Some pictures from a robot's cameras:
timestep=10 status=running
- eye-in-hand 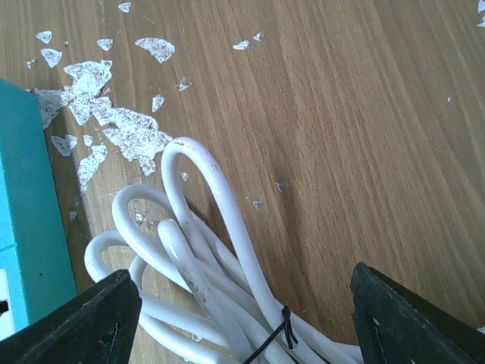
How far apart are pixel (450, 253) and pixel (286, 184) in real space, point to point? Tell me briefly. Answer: Around 0.080 m, point to point.
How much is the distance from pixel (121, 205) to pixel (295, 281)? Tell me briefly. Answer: They're about 0.087 m apart.
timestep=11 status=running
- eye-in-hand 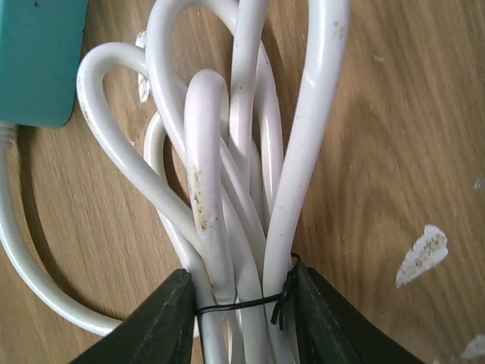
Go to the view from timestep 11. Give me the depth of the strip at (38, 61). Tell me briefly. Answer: I'd estimate 0.104 m.
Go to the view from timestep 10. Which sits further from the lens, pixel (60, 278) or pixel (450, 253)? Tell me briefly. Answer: Looks like pixel (60, 278).
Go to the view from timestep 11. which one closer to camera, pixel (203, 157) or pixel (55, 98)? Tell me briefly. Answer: Pretty sure it's pixel (203, 157).
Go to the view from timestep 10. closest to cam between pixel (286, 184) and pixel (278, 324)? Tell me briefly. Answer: It's pixel (278, 324).
